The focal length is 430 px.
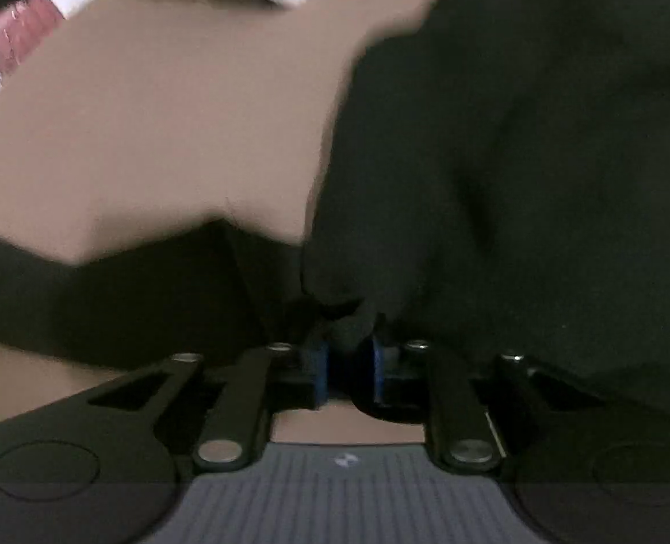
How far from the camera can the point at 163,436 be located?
6.8 centimetres

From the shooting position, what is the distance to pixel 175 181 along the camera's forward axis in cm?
23.9

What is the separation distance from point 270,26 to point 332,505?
1.045 ft

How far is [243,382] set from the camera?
3.42 inches

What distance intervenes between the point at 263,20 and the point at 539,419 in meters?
0.326

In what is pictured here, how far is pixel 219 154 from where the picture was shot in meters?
0.239

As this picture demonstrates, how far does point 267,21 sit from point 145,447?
0.316m

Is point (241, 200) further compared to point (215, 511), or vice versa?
point (241, 200)

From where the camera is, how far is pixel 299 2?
0.944 ft

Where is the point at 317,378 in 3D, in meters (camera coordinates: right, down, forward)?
(-0.004, 0.026, 0.103)

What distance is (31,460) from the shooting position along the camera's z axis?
2.02 inches

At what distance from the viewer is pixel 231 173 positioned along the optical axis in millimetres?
231

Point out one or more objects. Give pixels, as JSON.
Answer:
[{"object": "flat black sleeve", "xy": [79, 297]}, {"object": "black garment", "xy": [568, 130]}]

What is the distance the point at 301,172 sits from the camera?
0.720ft

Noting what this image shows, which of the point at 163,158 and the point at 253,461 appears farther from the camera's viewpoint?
the point at 163,158

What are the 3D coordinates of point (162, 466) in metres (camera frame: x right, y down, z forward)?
(-0.026, 0.030, 0.056)

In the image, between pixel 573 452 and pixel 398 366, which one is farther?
pixel 398 366

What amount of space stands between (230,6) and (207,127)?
5.93 inches
